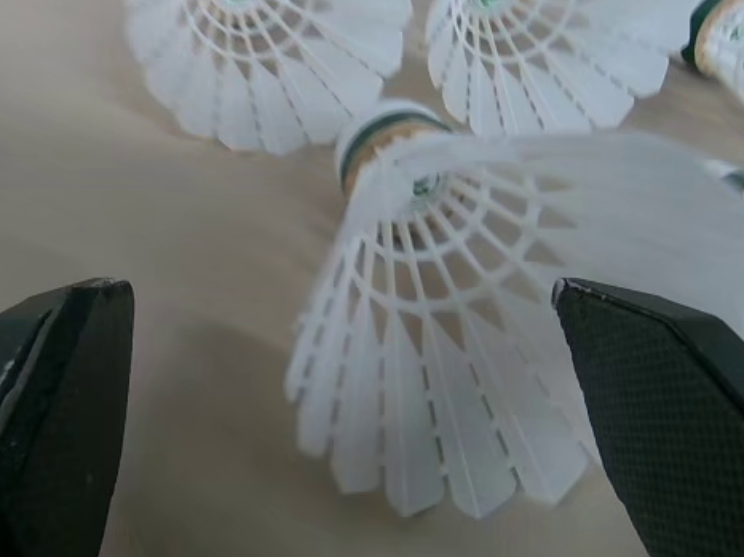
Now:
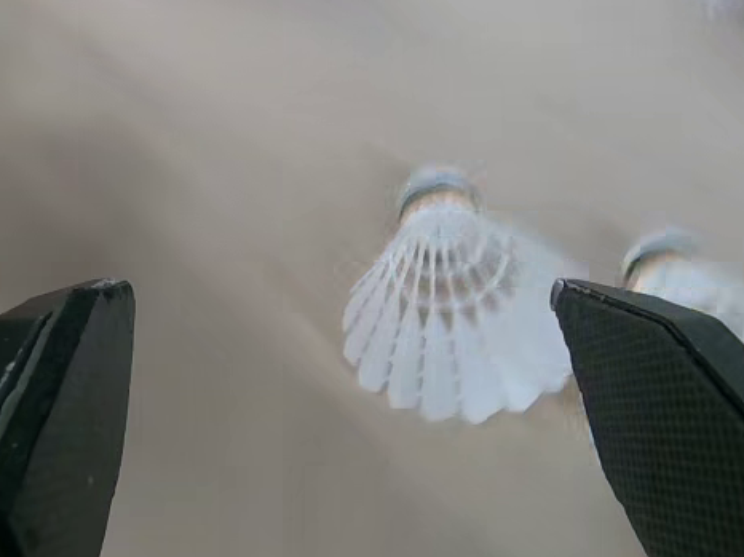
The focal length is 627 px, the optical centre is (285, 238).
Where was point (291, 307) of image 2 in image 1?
[107, 106]
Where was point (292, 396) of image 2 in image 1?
[127, 176]
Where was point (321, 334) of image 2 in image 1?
[148, 121]
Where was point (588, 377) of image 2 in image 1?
on the gripper
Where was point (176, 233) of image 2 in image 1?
out of view
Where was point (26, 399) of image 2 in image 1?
on the gripper
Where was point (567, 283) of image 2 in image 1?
on the gripper
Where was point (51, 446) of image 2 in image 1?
on the gripper
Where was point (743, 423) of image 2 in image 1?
on the gripper
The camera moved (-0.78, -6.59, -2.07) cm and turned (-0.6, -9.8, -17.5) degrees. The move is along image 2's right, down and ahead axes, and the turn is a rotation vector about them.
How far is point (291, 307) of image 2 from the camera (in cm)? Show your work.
Match in image 1: (107, 106)
Lens distortion: small
Corrected for the turn = (107, 106) rotated by (0.6, 9.8, 17.5) degrees = (264, 73)
Disparity in y = 73 − 307 = -234 px
Pixels from centre = 73 − 238 = -165 px
Depth = (focal length × move down − pixels from centre × move ahead) / disparity = (627 × (-6.59) − (-165) × (-2.07)) / (-234) = (-4131.93 − 341.55) / (-234) = -4473.48 / (-234) = 19.1 cm
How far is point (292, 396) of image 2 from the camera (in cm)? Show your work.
Match in image 1: (127, 176)
Lens distortion: small
Corrected for the turn = (127, 176) rotated by (0.6, 9.8, 17.5) degrees = (262, 143)
Disparity in y = 143 − 396 = -253 px
Pixels from centre = 143 − 238 = -95 px
Depth = (focal length × move down − pixels from centre × move ahead) / disparity = (627 × (-6.59) − (-95) × (-2.07)) / (-253) = (-4131.93 − 196.65) / (-253) = -4328.58 / (-253) = 17.1 cm
